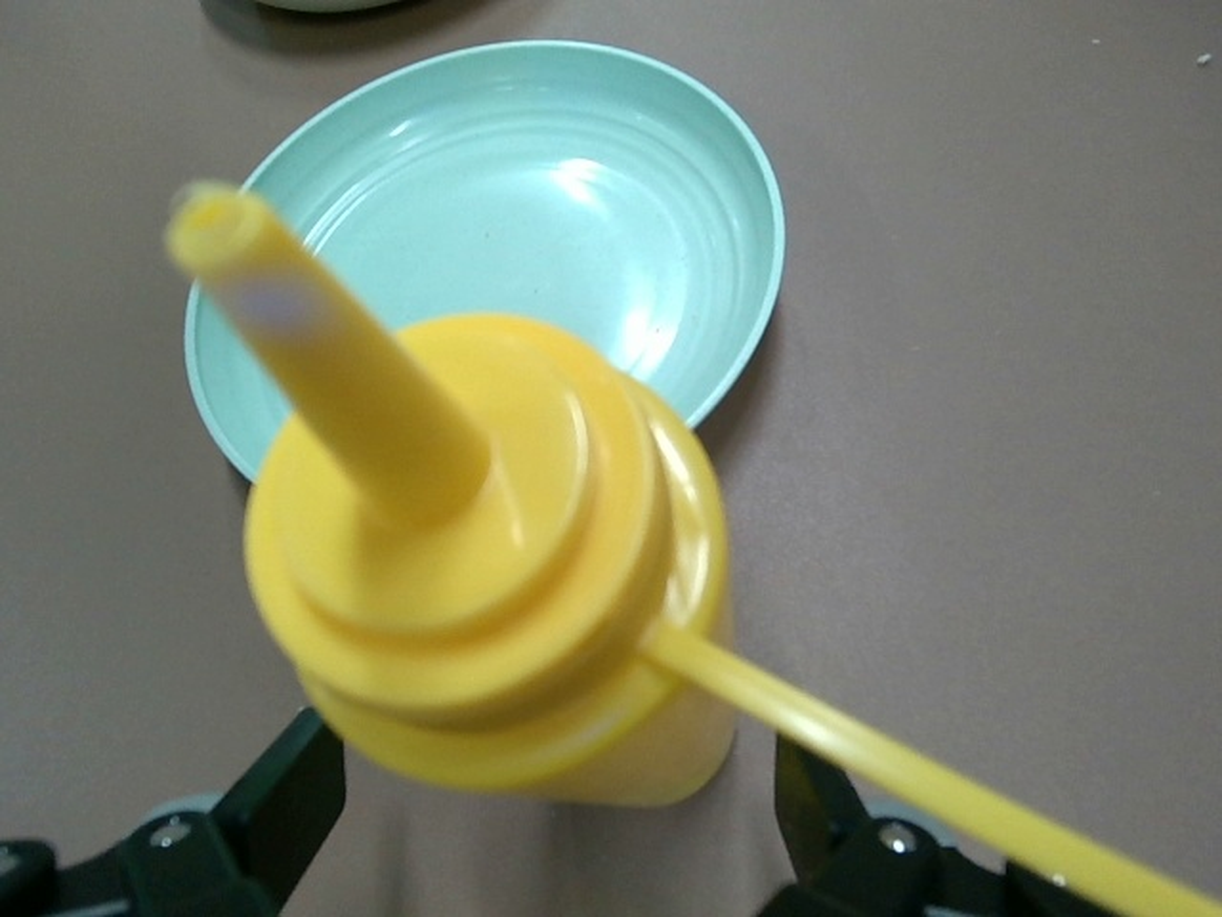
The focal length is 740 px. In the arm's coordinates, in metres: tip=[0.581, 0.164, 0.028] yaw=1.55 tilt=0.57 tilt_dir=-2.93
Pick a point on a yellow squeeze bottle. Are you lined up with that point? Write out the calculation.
Yellow squeeze bottle: pixel (489, 554)
Going straight down, the gripper lands at: (567, 730)
Gap right in the image ≈ 0.018 m (as if seen from straight overhead; perspective puts the point's pixel left of the landing spot)
Gap up in the image ≈ 0.002 m
Image right, in the arm's axes = (cos(yaw), sin(yaw)) = (cos(1.55), sin(1.55)) = (0.021, 1.000)
Image up, in the arm's axes = (-sin(yaw), cos(yaw)) = (-1.000, 0.021)
Move = gap right × image right + gap up × image up = 0.018 × (0.021, 1.000) + 0.002 × (-1.000, 0.021) = (-0.002, 0.018) m
Target = tip + move = (0.581, 0.164) + (-0.002, 0.018) = (0.579, 0.182) m
Length of the move = √((-0.002)² + 0.018²) = 0.018 m
Lined up (within 0.02 m)? 0.018 < 0.02, so yes
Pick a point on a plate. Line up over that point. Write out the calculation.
Plate: pixel (569, 186)
Going straight down, the gripper lands at: (567, 730)
Gap right in the image ≈ -0.007 m
Gap up in the image ≈ 0.194 m
Image right, in the arm's axes = (cos(yaw), sin(yaw)) = (cos(1.55), sin(1.55)) = (0.021, 1.000)
Image up, in the arm's axes = (-sin(yaw), cos(yaw)) = (-1.000, 0.021)
Move = gap right × image right + gap up × image up = -0.007 × (0.021, 1.000) + 0.194 × (-1.000, 0.021) = (-0.194, -0.003) m
Target = tip + move = (0.581, 0.164) + (-0.194, -0.003) = (0.387, 0.161) m
Length of the move = √((-0.194)² + (-0.003)²) = 0.194 m
Lined up before the move (within 0.02 m)? 0.194 ≥ 0.02, so no
